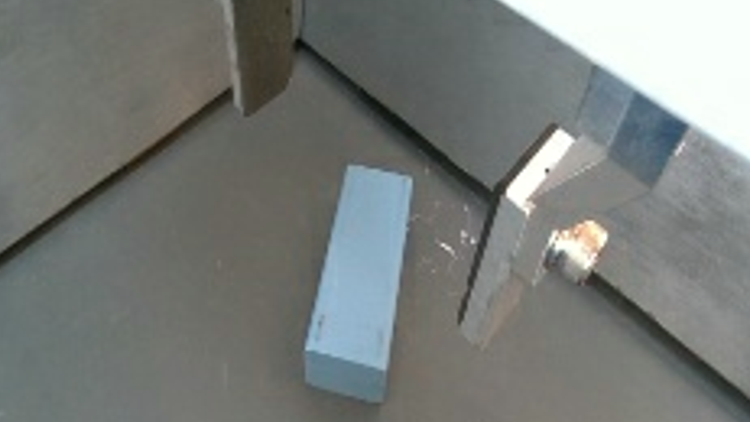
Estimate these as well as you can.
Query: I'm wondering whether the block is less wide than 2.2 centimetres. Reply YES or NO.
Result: NO.
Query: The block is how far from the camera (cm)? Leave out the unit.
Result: 26.1
